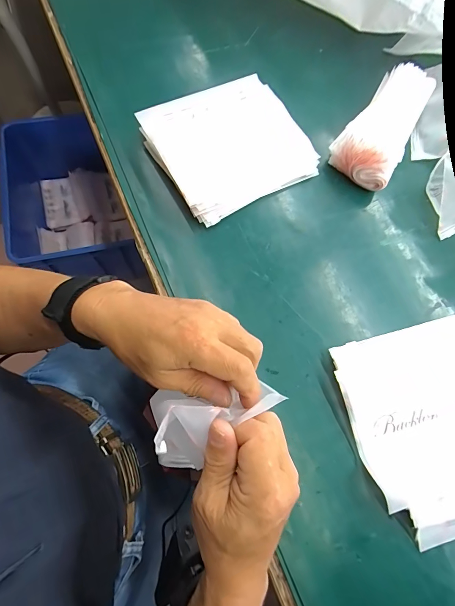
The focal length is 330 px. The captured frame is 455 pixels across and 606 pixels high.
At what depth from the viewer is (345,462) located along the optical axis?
356mm

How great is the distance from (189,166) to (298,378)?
0.291 meters

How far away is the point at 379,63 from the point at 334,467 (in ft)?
2.094

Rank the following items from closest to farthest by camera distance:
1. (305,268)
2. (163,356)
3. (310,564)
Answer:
(163,356)
(310,564)
(305,268)

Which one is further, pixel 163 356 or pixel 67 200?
pixel 67 200

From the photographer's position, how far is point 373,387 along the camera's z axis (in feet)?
1.220

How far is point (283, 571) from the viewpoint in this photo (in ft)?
1.048

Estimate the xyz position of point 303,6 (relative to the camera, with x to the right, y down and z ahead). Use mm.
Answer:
(123, -480, 529)

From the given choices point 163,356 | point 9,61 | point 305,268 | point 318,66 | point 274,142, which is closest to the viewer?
point 163,356

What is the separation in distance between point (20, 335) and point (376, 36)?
0.678 m

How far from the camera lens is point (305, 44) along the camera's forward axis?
1.773 ft

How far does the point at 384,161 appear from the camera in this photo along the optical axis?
16.61 inches

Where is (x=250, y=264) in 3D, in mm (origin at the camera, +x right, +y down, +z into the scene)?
(30, -48, 413)

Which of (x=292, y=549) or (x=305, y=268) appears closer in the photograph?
(x=292, y=549)

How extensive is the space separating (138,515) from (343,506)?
0.854 feet

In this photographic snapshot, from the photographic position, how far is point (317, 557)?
323 millimetres

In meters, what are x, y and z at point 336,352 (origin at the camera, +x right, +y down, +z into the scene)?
(0.127, 0.057, 0.380)

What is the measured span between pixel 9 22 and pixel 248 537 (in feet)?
4.594

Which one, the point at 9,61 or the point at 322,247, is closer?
the point at 322,247

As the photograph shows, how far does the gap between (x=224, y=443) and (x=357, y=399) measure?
201mm

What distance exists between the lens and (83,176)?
3.958ft

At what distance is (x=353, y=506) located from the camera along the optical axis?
346mm

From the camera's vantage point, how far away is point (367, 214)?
0.458 metres
